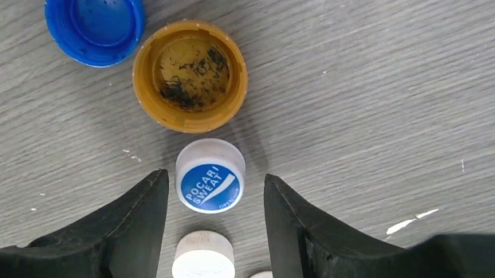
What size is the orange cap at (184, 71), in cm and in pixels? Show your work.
True span ≈ 4.0 cm
Edges: (150, 37), (230, 117)
Apparent span = sqrt((230 - 150)^2 + (117 - 37)^2) = 113 px
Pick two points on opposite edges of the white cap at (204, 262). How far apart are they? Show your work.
True span ≈ 2.9 cm
Edges: (174, 262), (233, 262)
Apparent span = 233 - 174 = 59 px
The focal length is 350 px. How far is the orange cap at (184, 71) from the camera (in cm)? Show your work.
Depth = focal length * true span / apparent span = 350 * 4.0 / 113 = 12.4 cm
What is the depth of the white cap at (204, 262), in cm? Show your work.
Depth = focal length * true span / apparent span = 350 * 2.9 / 59 = 17.2 cm
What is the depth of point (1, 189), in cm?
16.3
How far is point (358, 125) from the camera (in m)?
0.145
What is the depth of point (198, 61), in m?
0.129
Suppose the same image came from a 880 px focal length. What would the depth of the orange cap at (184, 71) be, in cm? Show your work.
Depth = focal length * true span / apparent span = 880 * 4.0 / 113 = 31.2 cm
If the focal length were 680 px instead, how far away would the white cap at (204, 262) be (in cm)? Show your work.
Depth = focal length * true span / apparent span = 680 * 2.9 / 59 = 33.4 cm
